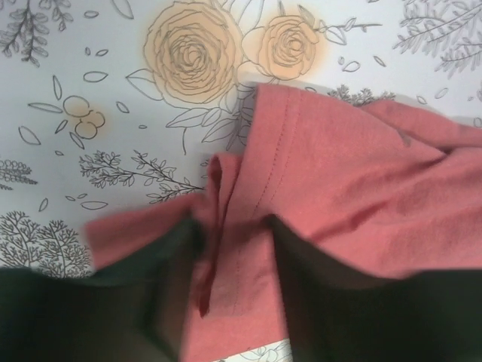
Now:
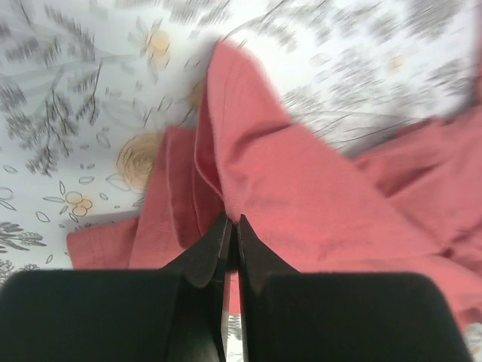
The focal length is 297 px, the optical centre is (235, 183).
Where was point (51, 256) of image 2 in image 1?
[46, 200]
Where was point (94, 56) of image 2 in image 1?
out of view
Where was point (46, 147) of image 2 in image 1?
[26, 8]
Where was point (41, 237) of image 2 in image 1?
[29, 170]
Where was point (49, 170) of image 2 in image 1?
[34, 53]
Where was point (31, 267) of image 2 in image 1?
[17, 216]
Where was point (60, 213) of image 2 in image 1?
[56, 131]
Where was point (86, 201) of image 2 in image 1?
[95, 114]
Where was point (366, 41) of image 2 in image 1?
out of view
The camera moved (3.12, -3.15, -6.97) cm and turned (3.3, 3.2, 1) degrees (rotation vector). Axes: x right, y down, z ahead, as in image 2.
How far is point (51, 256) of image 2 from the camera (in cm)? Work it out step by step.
Same point in image 1: (46, 200)
Lens distortion: small
Without the rotation = (46, 200) rotated by (-3.3, -3.2, -1) degrees = (21, 222)
Disparity in y = 222 - 256 = -34 px
Pixels from centre = 222 - 183 = 39 px
Depth = (focal length * move down - pixels from centre * move ahead) / disparity = (297 * (-3.15) - 39 * (-6.97)) / (-34) = (-935.55 - (-271.83)) / (-34) = -663.72 / (-34) = 19.5 cm
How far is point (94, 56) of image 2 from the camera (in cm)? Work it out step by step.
Same point in image 1: out of view, so can't triangulate
Estimated depth ~ 15.8 cm
